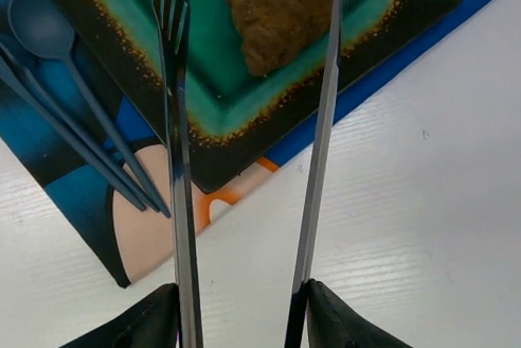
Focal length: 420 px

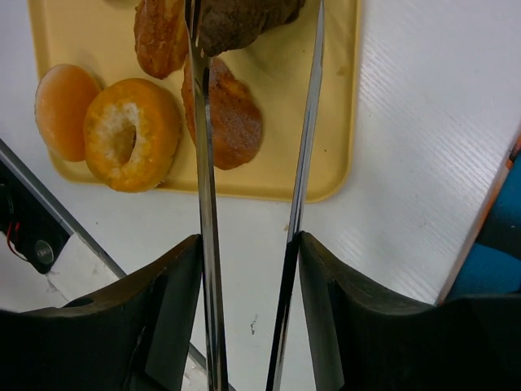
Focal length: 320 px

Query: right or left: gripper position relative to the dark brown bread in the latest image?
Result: right
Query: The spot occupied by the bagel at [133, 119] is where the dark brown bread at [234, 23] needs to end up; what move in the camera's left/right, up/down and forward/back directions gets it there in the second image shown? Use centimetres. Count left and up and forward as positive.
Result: (8.8, -4.0, 7.1)
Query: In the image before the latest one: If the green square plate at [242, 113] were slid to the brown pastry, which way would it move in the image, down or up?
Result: up
